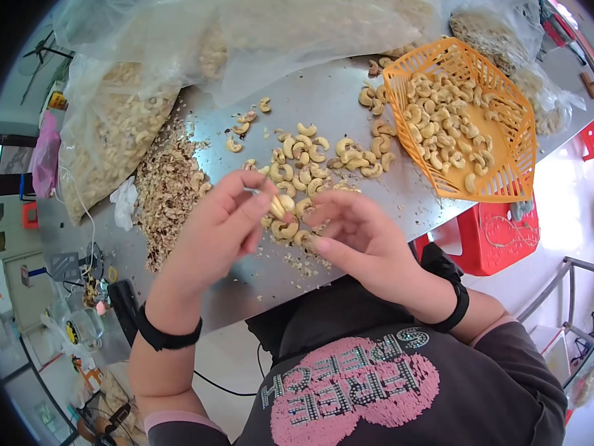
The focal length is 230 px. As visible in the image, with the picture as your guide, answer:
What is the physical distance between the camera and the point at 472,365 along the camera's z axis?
13.0 centimetres

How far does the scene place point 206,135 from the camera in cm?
30.8

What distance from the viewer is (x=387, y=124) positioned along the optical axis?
0.264m

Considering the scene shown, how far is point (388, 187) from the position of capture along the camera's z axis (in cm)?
27.2

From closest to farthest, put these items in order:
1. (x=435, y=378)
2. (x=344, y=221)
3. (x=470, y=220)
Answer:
(x=435, y=378)
(x=344, y=221)
(x=470, y=220)

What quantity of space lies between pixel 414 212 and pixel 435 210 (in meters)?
0.032

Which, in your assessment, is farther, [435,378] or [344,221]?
[344,221]

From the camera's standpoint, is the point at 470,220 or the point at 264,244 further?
the point at 470,220

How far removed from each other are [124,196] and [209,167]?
0.624 feet

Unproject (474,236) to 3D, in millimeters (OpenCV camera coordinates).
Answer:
(450, 29, 455)

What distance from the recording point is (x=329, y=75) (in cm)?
27.6

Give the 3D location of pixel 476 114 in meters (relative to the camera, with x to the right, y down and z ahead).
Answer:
(0.266, -0.173, 0.238)

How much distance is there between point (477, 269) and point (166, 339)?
67.0 centimetres

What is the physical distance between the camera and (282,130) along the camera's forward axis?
0.962 feet

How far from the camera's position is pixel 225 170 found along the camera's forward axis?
307 millimetres

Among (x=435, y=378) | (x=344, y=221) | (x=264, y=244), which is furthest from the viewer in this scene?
(x=264, y=244)

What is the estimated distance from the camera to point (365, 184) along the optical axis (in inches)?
10.85

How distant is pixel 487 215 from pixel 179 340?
2.170 ft

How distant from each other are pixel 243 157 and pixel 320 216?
154 millimetres

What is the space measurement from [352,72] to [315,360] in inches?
14.96

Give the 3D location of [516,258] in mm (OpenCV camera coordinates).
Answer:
(621, 89, 417)

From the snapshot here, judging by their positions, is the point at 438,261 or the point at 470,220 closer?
the point at 438,261

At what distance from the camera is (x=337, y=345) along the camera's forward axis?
0.772 feet
